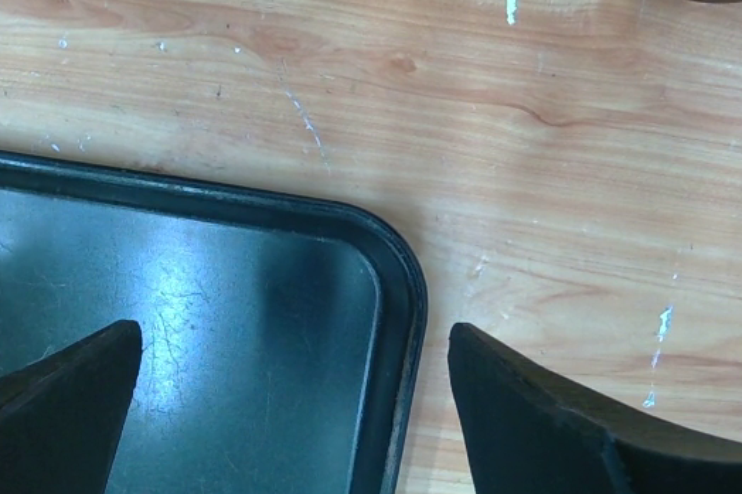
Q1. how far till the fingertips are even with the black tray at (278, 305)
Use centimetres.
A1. approximately 5.0cm

